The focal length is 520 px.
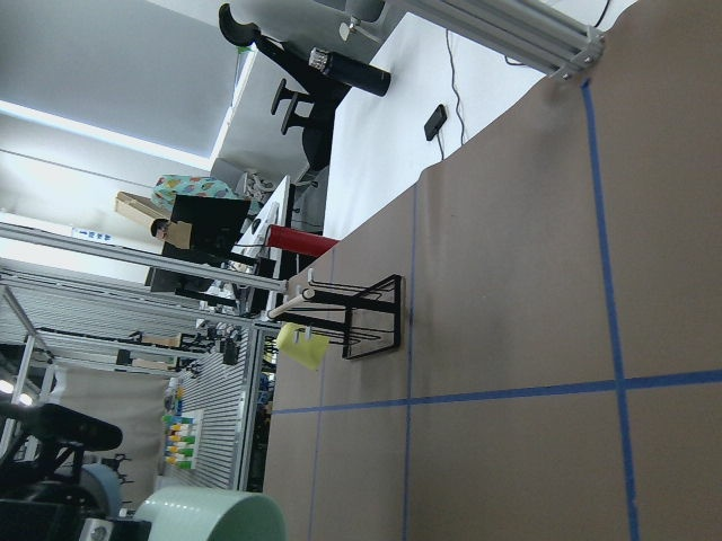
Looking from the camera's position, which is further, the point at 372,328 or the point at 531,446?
the point at 372,328

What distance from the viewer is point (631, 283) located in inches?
20.04

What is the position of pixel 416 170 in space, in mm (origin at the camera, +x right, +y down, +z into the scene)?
(128, -225, 1197)

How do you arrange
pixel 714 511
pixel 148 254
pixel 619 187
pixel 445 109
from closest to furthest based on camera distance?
pixel 714 511 < pixel 619 187 < pixel 445 109 < pixel 148 254

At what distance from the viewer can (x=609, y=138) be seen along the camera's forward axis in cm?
56.9

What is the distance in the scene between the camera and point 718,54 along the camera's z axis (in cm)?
47.1

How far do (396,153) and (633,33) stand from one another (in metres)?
0.789

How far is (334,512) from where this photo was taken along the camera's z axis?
1.016 m

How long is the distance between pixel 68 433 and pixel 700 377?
0.525 m

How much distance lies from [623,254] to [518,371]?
188 mm

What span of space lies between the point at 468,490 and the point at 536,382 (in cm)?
18.0

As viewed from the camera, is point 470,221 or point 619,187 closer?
point 619,187

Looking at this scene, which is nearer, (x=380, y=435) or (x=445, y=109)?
(x=380, y=435)

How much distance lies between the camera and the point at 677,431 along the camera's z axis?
0.438 m

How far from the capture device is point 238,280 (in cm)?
160.4

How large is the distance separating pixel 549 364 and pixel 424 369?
0.867ft

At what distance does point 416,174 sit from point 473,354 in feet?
1.923

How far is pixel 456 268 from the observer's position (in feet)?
2.603

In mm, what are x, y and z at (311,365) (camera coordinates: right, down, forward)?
(-96, 189, 1010)

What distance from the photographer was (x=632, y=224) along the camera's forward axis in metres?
0.521

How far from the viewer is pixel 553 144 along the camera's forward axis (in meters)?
0.649

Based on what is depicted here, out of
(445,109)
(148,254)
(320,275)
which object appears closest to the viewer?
(445,109)

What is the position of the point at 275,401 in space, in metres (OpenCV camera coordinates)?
(-0.251, 0.393, 1.532)
